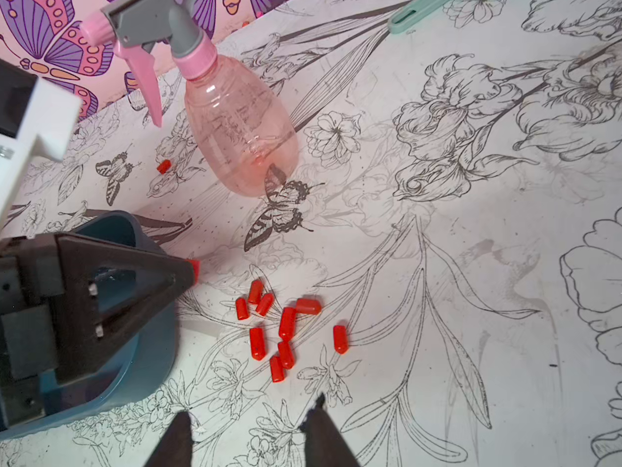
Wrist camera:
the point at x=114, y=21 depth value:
182 mm
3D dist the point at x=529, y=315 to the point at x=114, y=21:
299 mm
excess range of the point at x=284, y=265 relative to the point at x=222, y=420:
42 mm
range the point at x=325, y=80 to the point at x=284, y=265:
199 mm
